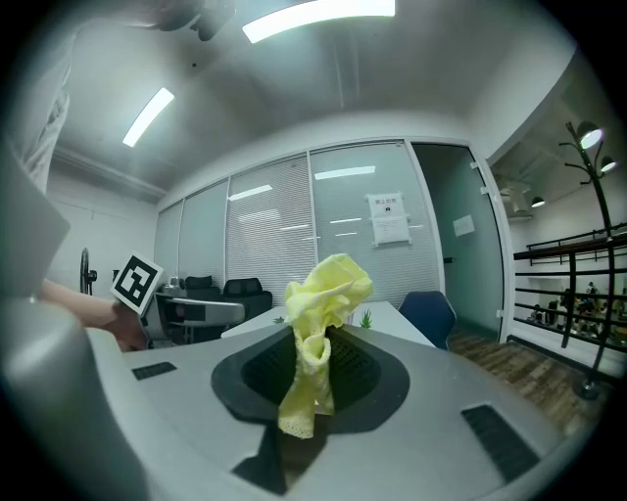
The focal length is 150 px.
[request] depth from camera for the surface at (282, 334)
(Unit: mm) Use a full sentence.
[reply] The depth of the surface at (282, 334) is 82 millimetres.
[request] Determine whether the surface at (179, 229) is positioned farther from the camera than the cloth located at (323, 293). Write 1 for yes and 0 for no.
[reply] 1
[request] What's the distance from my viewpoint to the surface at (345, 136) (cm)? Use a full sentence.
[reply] From where the picture was taken, the surface at (345, 136) is about 146.5 centimetres away.
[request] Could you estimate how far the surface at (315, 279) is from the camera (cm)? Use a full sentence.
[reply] Relative to the camera, the surface at (315, 279) sits at a depth of 10.7 centimetres.
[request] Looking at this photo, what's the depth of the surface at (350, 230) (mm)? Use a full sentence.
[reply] The estimated depth of the surface at (350, 230) from the camera is 1346 millimetres.
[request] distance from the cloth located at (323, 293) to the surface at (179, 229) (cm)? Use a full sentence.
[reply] The Euclidean distance from the cloth located at (323, 293) to the surface at (179, 229) measures 293.0 centimetres.
